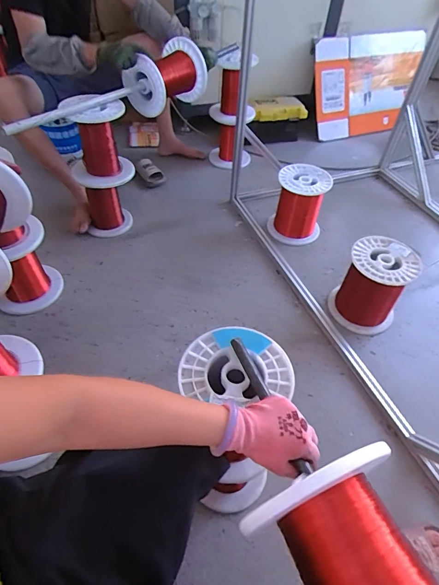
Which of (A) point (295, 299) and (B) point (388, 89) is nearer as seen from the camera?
(A) point (295, 299)

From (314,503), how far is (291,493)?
40 mm

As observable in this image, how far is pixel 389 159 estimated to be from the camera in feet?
5.67

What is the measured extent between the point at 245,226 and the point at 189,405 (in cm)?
113.2

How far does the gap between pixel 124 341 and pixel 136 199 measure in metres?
0.74

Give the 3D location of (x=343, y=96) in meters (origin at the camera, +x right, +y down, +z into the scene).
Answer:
(0.657, -1.044, 1.885)

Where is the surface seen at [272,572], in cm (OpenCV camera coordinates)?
(10.6, 56.6, 71.6)

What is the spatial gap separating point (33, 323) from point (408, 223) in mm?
1466

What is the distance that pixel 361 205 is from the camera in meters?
1.55

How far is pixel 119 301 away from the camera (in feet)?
3.83

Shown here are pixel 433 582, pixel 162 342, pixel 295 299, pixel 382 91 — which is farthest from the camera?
pixel 382 91

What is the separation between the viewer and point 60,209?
1544mm

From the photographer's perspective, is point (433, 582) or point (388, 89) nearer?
point (433, 582)

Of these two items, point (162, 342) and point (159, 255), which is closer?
point (162, 342)

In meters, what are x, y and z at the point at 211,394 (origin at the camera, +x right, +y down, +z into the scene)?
(-0.011, 0.146, 0.510)

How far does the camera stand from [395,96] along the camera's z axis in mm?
2007

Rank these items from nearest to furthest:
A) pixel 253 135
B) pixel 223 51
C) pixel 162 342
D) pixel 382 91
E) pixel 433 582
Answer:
pixel 433 582 < pixel 162 342 < pixel 223 51 < pixel 253 135 < pixel 382 91

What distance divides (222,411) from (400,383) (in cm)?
80.9

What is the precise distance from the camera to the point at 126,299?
1.17 metres

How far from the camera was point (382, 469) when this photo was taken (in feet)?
2.94

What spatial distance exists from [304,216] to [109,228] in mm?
754

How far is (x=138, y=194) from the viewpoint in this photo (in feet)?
5.11

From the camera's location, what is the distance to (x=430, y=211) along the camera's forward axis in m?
1.53
